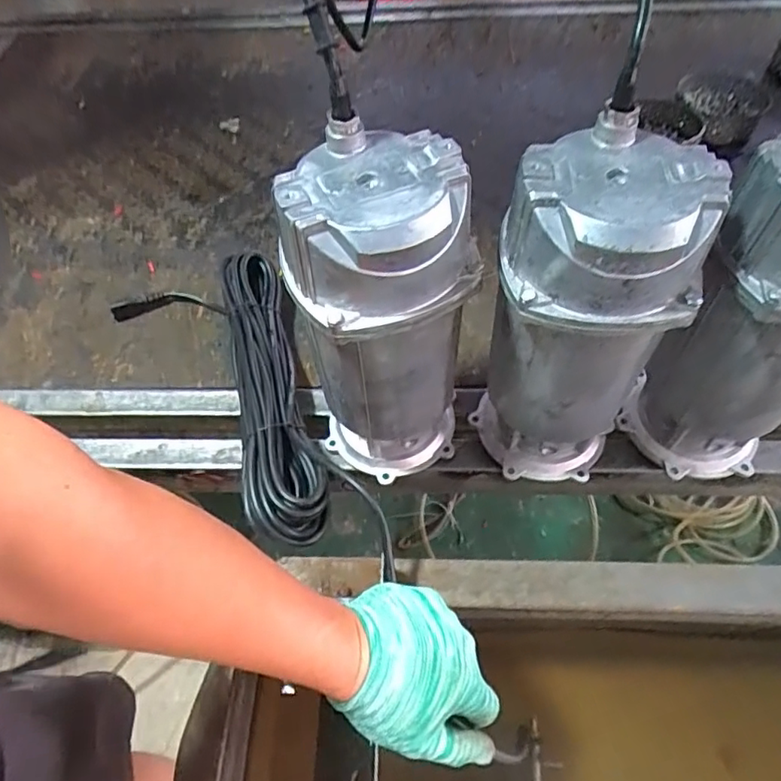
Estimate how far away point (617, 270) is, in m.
0.40
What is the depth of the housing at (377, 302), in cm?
45.7
